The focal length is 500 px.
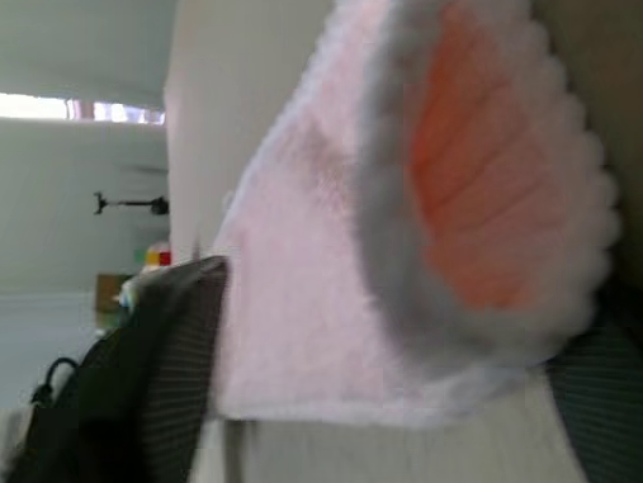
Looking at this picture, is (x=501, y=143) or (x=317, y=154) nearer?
(x=501, y=143)

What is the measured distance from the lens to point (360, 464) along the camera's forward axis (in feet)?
0.601

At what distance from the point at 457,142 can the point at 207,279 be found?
2.06 inches

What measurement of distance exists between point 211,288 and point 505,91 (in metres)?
0.064

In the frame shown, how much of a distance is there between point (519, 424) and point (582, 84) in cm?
7.3

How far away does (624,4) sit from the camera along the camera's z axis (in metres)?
0.084

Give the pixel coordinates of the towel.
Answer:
[425, 199]

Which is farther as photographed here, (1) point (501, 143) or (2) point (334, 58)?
(2) point (334, 58)

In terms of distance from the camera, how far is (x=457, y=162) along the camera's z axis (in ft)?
0.306

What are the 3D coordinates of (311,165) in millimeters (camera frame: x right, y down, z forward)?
(-3, -26, 169)

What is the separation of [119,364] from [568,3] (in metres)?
0.098

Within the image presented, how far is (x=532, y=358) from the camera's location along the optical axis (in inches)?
2.89

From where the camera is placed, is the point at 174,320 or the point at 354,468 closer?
the point at 174,320

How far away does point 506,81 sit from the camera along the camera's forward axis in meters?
0.091

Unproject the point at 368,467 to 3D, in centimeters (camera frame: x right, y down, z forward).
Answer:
(1.6, 7.8, 17.7)

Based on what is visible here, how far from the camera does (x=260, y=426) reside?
1.073ft

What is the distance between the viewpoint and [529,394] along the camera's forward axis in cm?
11.0

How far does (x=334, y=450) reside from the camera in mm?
205
